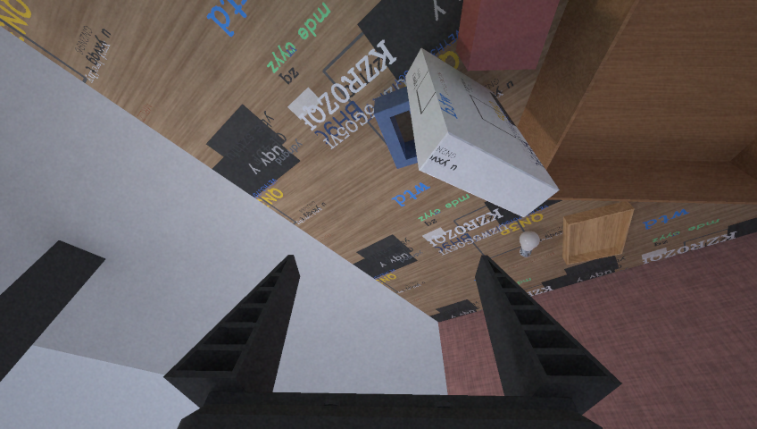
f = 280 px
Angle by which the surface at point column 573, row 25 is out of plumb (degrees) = 0 degrees
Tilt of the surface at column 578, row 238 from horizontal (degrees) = 0 degrees
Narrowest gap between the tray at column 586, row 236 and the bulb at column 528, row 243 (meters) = 0.039 m
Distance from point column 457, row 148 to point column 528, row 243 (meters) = 0.333 m
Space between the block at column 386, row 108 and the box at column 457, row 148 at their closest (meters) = 0.005 m
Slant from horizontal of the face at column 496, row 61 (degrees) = 0 degrees
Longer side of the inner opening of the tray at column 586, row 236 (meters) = 0.107 m
